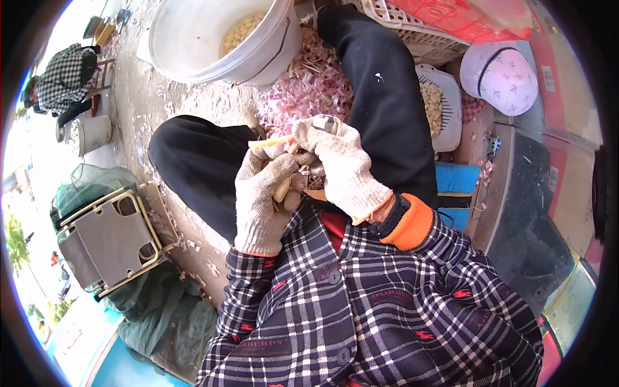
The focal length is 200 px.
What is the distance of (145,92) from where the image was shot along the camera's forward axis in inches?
28.62

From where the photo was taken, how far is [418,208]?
0.21m

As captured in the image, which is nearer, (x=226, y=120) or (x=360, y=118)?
(x=360, y=118)

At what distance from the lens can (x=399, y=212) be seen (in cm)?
21.1

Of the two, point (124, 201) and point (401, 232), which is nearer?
point (401, 232)

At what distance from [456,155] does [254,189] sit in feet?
2.23

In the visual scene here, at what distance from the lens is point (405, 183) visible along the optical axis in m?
0.28

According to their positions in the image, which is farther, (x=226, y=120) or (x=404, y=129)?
(x=226, y=120)

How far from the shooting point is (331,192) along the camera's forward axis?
23.4cm

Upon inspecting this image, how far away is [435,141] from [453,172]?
0.681 feet

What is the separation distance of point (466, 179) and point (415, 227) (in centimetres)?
39.0

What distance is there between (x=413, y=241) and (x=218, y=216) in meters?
0.29

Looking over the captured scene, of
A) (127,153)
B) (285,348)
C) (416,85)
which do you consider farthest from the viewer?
(127,153)

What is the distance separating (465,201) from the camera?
1.446 feet

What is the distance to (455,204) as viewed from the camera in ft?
1.49

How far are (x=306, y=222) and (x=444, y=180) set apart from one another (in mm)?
411

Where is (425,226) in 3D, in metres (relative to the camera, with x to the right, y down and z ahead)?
(0.142, 0.036, 0.202)

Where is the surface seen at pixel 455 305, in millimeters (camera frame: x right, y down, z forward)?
(129, 94, 114)

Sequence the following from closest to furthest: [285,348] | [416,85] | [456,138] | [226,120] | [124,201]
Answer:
[285,348] → [416,85] → [456,138] → [226,120] → [124,201]

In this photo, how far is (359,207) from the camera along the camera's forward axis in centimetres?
21.7

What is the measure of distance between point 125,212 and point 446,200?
4.955ft

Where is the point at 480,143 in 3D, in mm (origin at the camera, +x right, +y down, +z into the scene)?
(582, -176, 448)

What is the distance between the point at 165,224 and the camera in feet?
3.71
